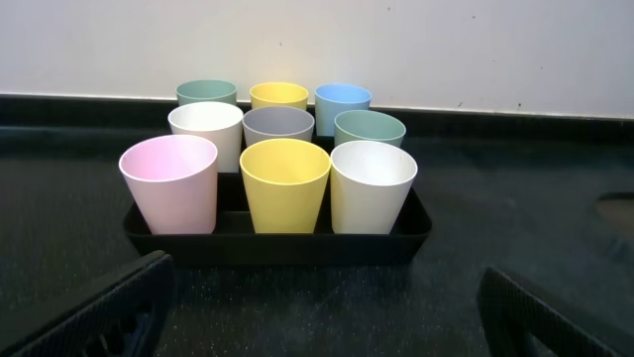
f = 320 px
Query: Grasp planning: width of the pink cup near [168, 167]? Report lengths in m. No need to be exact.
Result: approx. 0.07 m
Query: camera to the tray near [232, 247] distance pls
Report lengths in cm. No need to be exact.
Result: approx. 26 cm
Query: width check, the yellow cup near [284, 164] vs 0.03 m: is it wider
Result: yes
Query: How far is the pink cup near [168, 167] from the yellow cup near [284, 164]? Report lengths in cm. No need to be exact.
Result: approx. 10 cm
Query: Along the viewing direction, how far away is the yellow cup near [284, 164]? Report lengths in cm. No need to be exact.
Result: approx. 29 cm
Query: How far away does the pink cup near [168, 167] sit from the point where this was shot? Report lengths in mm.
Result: approx. 280 mm
